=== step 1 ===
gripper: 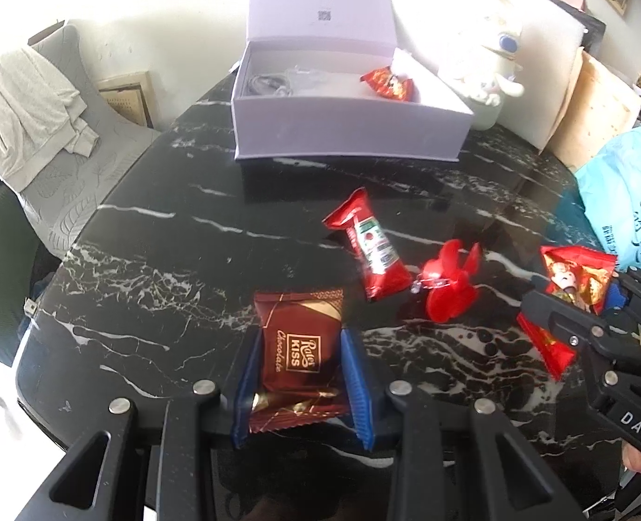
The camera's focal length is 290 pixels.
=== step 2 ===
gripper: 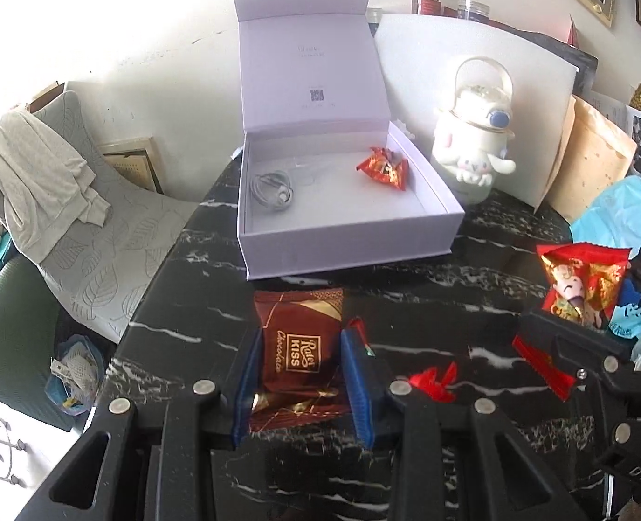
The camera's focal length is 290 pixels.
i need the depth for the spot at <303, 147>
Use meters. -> I'd say 0.414m.
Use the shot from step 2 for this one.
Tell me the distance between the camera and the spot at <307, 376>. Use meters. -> About 0.109m from the camera.
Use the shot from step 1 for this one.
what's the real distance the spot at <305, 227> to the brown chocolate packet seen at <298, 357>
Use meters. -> The distance is about 0.106m.
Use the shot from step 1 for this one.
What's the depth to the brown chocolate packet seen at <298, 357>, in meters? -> 0.114m from the camera.
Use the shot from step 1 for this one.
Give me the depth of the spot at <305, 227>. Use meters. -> I'd say 0.200m.
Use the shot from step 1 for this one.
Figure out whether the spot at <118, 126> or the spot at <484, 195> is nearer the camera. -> The nearer one is the spot at <484, 195>.
